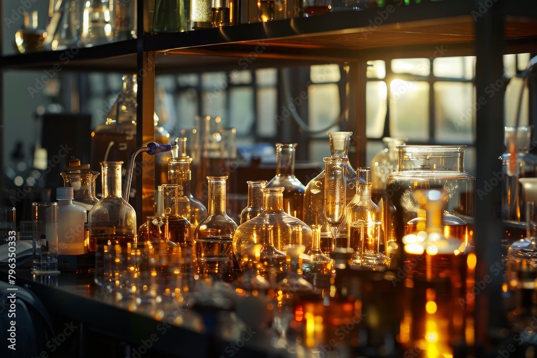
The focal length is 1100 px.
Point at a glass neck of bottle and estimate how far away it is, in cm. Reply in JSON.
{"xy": [216, 196], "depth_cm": 212.6}
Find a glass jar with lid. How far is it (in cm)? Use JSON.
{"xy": [429, 177], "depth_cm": 210.3}
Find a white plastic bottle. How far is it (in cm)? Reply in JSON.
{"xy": [70, 223], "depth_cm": 212.8}
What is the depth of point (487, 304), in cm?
161.8
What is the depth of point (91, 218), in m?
2.132
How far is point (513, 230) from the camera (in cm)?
213.4
